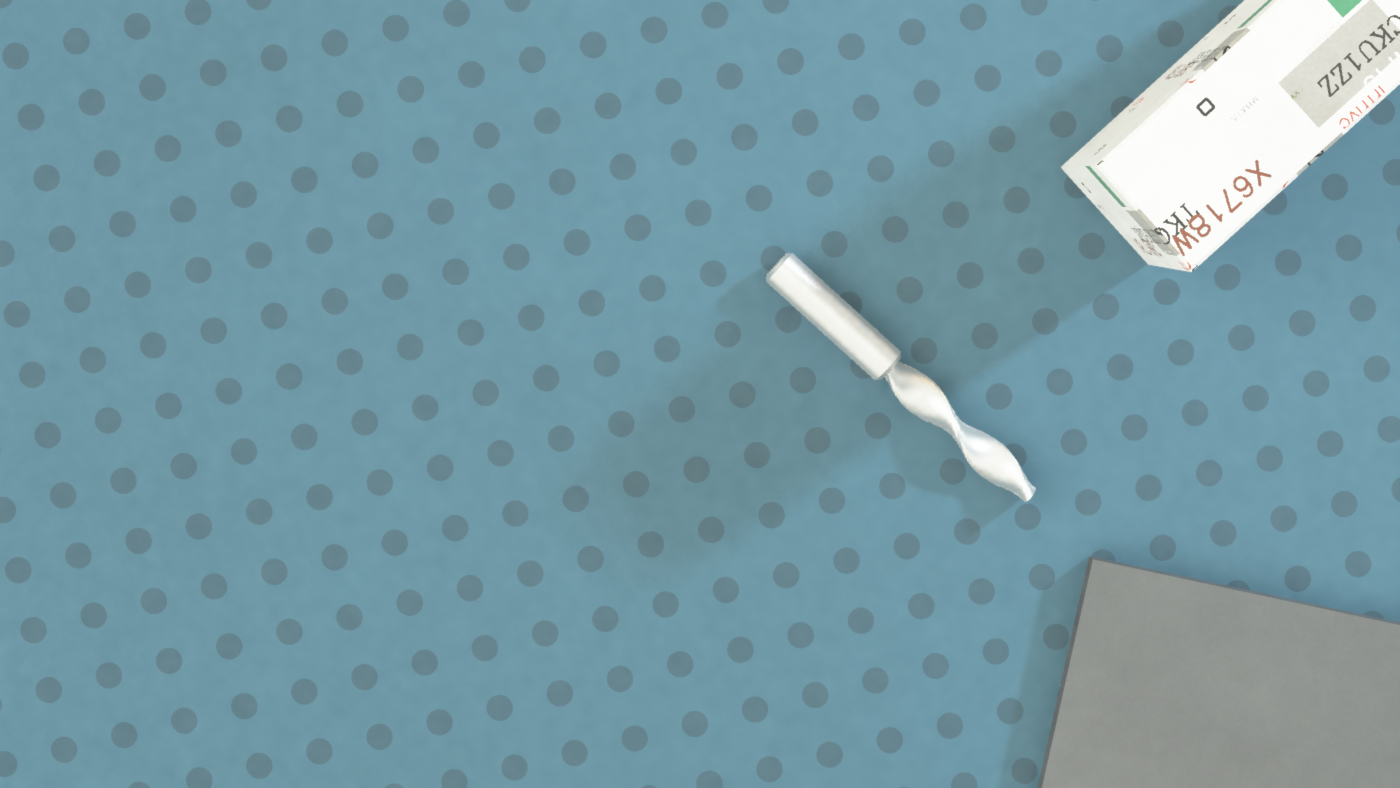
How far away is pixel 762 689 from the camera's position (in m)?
0.791

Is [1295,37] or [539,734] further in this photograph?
[539,734]

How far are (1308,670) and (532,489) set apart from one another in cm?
18.1

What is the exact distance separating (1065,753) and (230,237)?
223 mm

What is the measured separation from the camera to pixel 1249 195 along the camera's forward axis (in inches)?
28.13

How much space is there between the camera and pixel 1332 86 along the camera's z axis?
713 millimetres

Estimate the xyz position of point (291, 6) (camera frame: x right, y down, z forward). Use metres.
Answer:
(-0.093, -0.088, 0.781)

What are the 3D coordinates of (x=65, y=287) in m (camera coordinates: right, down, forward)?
(-0.144, -0.024, 0.785)

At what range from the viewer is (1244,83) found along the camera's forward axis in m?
0.713

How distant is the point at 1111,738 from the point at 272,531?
0.197m

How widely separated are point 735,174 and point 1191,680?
0.508 feet

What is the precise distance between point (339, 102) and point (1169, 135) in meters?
0.192

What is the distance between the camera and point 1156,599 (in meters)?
0.782

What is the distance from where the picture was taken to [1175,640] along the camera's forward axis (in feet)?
2.568

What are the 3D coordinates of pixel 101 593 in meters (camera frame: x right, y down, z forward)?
(-0.137, 0.046, 0.789)

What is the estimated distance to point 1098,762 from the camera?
0.784 m

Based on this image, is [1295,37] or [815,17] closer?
[1295,37]

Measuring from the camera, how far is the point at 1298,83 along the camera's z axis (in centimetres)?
71.3

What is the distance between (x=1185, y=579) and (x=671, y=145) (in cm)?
15.3

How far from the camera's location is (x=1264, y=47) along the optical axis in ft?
2.338
